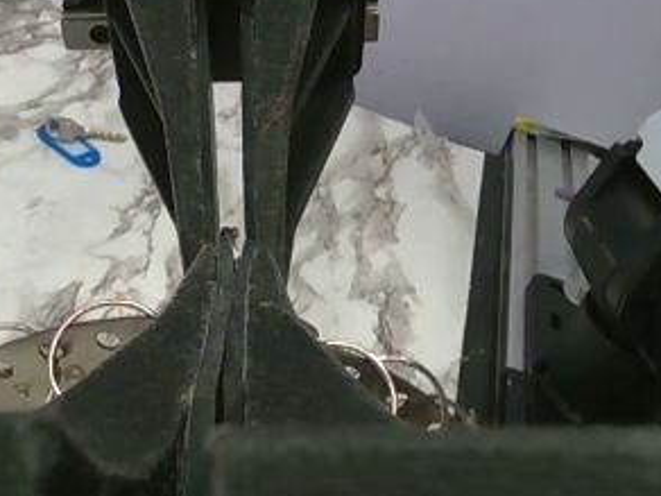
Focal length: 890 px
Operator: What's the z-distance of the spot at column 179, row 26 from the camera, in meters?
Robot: 0.158 m or so.
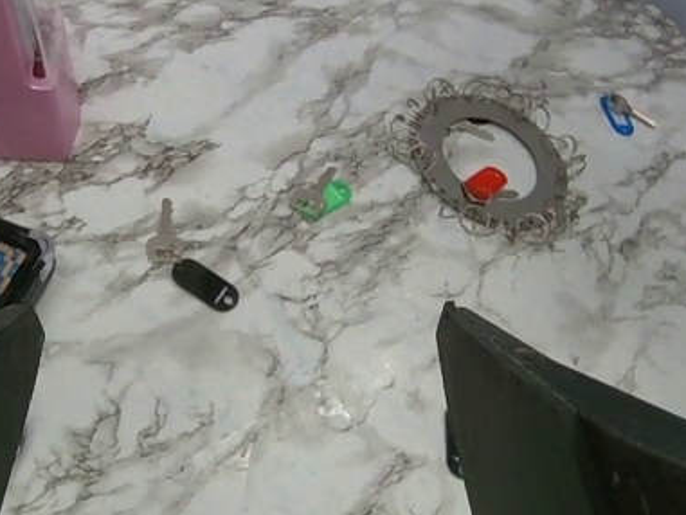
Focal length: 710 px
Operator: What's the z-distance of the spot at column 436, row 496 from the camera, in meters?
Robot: 0.438 m or so.
